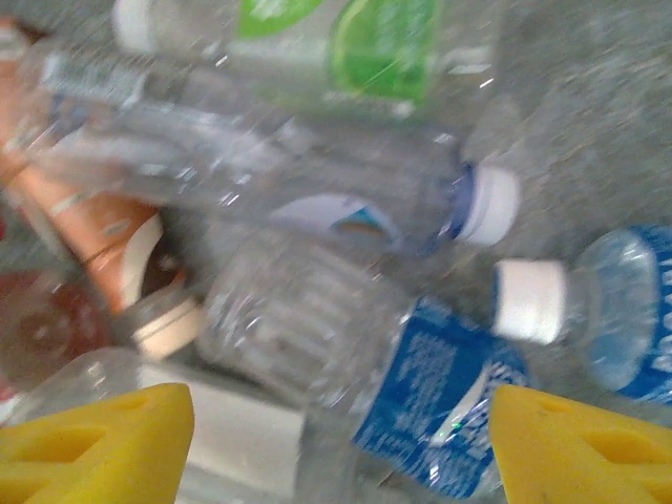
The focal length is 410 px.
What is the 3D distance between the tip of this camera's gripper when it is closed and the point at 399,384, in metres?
0.054

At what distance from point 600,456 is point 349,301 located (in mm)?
105

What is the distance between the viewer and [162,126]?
0.146m

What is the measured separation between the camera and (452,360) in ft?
0.481

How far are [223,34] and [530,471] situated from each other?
166mm

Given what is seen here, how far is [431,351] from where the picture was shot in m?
0.149

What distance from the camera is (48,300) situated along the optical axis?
0.629 feet

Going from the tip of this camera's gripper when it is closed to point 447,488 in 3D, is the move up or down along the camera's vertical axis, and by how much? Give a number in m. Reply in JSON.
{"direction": "down", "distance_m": 0.051}

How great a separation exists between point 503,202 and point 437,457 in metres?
0.094

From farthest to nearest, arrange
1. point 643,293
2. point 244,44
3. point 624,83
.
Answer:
point 624,83 → point 244,44 → point 643,293

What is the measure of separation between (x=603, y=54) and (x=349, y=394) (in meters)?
0.181

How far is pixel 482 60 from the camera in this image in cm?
14.0

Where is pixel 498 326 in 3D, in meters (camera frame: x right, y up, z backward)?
(0.059, -0.029, -0.152)

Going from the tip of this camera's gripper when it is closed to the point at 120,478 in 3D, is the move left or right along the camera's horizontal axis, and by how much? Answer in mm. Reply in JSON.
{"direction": "left", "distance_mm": 36}

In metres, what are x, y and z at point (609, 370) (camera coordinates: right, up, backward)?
(0.093, -0.042, -0.141)

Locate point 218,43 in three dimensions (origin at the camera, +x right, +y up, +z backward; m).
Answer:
(-0.046, 0.078, -0.155)

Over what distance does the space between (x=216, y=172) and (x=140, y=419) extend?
0.104 meters

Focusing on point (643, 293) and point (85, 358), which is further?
point (85, 358)

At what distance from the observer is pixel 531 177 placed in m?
0.187

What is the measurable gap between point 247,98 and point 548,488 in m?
0.153

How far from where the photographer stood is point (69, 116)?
0.143 m

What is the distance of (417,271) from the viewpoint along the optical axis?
0.652 feet

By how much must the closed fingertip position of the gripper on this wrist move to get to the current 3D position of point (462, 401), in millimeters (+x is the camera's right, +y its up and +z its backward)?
(41, -17, -45)

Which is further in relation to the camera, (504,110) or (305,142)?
(504,110)

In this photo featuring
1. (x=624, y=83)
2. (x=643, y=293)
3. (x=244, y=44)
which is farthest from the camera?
(x=624, y=83)

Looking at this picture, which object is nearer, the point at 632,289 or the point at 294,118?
the point at 632,289

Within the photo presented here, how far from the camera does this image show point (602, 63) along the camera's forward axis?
17.9 cm
